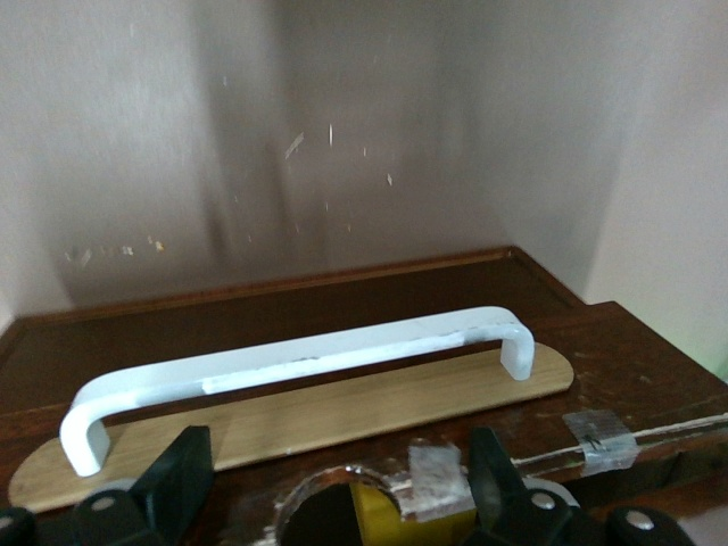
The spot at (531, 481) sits 5.6 in from the camera.
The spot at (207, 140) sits 9.7 in from the camera.
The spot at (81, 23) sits 8.1 in from the camera.
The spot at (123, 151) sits 9.4 in from the camera.
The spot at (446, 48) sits 9.9 in from the camera.
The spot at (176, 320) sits 10.5 in from the camera.
